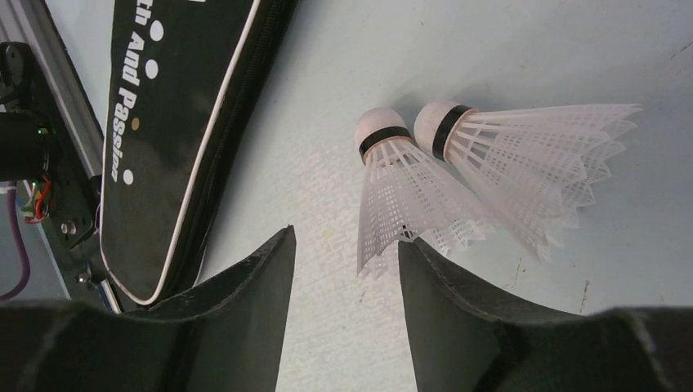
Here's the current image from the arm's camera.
> As seen in the photo, which lies farther from the camera: the spot at column 151, row 104 or the spot at column 574, row 137?
[a] the spot at column 151, row 104
[b] the spot at column 574, row 137
a
> What's the distance from my viewpoint to the spot at column 122, row 49?
[a] 147 millimeters
[b] 90 millimeters
[c] 242 millimeters
[d] 55 millimeters
c
> Which has the larger distance to the camera, the spot at column 515, row 92 or the spot at column 194, row 60?
[a] the spot at column 515, row 92
[b] the spot at column 194, row 60
b
> How far away does the spot at column 612, row 180 sit from the point where this was shot?
[a] 147 millimeters
[b] 295 millimeters
a
> Report the depth value at the spot at column 136, row 157.
[a] 1927 millimeters
[b] 242 millimeters
[c] 964 millimeters
[d] 483 millimeters
b
> how far the spot at column 612, row 180 from the spot at column 122, row 49
[a] 138 millimeters
[b] 300 millimeters
b
